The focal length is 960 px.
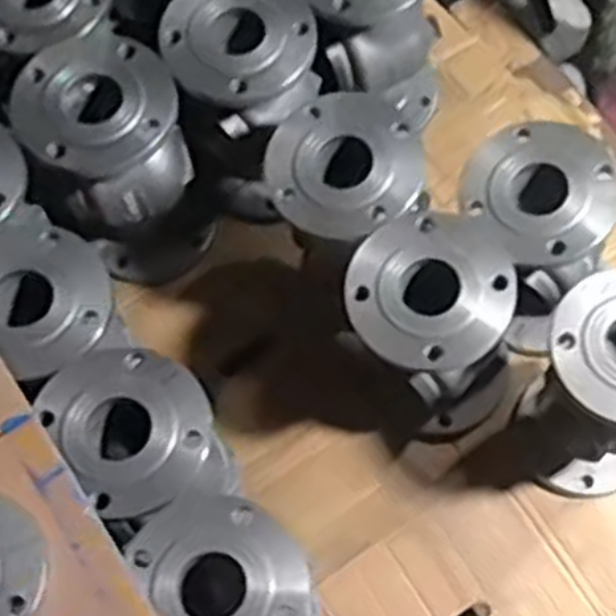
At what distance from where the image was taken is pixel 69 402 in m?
0.99

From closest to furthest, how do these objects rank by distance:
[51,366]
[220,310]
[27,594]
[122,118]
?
[27,594] → [51,366] → [122,118] → [220,310]

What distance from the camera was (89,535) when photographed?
3.034 feet

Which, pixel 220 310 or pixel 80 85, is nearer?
pixel 80 85

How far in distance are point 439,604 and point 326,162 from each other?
541mm

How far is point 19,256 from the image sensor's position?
1069mm

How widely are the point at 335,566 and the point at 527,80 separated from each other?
757 mm

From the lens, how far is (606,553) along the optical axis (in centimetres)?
114.5

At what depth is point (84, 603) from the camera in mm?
892

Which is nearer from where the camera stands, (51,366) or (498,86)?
(51,366)

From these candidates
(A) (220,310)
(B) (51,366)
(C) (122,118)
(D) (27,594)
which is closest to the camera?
(D) (27,594)

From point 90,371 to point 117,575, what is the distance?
212 mm

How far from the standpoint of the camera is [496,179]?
41.39 inches

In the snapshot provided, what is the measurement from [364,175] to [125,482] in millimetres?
429

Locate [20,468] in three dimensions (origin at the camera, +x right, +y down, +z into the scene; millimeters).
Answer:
(-274, 156, 959)

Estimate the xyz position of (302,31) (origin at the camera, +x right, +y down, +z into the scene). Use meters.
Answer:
(-0.002, -0.318, 1.166)

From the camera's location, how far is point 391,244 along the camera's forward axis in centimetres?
100.7

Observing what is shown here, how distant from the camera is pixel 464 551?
1.16 metres

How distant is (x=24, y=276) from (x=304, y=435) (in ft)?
1.28

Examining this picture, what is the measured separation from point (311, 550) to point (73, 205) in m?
0.51

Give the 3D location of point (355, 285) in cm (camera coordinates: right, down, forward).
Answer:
(5.1, -2.3, 101.9)

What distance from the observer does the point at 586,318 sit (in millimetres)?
965

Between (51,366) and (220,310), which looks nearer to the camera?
(51,366)
